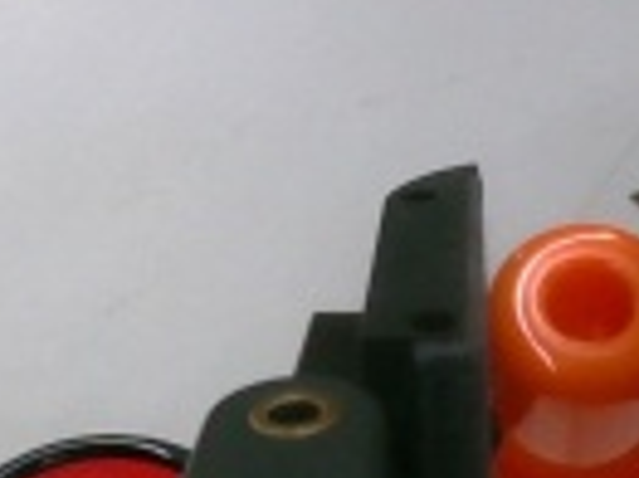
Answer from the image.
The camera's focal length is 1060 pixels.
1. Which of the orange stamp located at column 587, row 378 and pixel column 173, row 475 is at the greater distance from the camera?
pixel column 173, row 475
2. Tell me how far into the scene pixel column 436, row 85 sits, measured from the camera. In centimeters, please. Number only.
39.8
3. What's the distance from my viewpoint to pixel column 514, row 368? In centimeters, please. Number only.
9.7
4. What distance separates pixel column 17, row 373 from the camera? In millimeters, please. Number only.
272
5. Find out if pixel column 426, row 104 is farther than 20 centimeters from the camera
Yes.
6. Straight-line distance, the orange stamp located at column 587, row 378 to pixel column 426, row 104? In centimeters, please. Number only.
29.9
